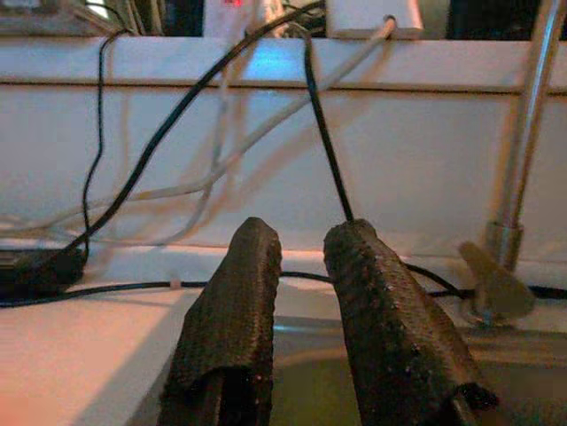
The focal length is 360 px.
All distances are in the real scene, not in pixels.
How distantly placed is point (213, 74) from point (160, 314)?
0.691 ft

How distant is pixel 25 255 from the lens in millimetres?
352

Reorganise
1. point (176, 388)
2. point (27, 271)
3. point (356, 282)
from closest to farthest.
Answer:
1. point (176, 388)
2. point (356, 282)
3. point (27, 271)

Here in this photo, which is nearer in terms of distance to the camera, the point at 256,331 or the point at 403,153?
the point at 256,331

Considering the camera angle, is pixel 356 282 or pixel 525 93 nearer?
pixel 356 282

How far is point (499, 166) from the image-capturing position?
12.41 inches

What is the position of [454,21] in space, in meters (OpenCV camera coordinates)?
(0.193, -0.204, 0.398)

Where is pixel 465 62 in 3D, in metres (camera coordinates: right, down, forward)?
(0.152, -0.117, 0.293)

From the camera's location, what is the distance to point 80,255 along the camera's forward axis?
1.171 ft

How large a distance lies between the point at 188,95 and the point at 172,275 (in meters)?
0.189

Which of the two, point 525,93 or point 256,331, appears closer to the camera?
point 256,331

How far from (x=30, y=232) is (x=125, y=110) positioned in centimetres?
16.9

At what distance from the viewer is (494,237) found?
30.3cm

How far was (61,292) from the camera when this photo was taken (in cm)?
34.3

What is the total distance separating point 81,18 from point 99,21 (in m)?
0.018

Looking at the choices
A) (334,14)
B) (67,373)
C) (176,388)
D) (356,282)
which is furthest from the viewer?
(334,14)

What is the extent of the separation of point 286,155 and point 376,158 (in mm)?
82

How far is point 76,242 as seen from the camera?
0.312 m

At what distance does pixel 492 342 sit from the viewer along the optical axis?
0.293 m

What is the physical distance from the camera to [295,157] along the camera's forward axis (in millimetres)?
330

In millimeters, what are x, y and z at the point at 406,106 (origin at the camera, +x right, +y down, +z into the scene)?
(109, -86, 312)

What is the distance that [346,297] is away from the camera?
0.277 feet

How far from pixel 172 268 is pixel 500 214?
31.2cm
